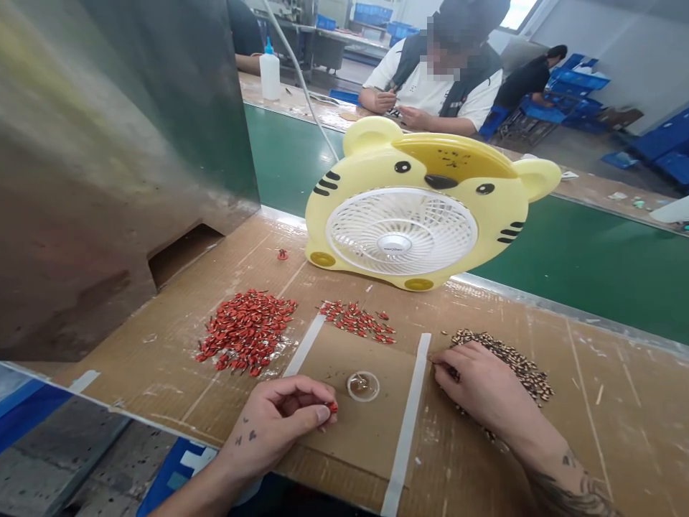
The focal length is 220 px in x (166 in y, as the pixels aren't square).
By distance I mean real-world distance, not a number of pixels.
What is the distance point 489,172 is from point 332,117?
0.914m

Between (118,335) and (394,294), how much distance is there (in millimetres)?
405

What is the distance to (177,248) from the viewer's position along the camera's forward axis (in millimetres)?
380

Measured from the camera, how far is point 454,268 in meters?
0.323

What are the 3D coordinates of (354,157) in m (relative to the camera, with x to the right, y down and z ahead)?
(0.009, -0.128, 0.214)

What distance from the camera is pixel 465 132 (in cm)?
99.2

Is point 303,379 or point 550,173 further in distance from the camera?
point 303,379

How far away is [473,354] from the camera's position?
0.944 ft

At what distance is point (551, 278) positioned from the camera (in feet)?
3.320

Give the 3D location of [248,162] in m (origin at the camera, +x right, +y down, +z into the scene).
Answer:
(-0.153, -0.201, 0.352)

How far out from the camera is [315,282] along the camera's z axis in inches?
15.16

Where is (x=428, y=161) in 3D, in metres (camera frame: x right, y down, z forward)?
(0.074, -0.113, 0.198)

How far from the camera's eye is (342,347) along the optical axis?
0.322 meters

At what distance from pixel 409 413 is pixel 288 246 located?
371 mm

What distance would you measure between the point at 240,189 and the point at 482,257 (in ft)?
1.277

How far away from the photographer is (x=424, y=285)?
1.210 feet

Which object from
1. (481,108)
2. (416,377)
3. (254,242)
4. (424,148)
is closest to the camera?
(424,148)

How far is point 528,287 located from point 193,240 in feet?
4.349

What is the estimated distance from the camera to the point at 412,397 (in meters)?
0.303

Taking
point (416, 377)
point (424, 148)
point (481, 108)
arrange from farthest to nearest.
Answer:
1. point (481, 108)
2. point (416, 377)
3. point (424, 148)

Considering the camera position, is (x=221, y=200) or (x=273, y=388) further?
(x=221, y=200)

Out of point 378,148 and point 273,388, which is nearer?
point 378,148

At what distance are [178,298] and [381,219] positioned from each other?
32.9cm
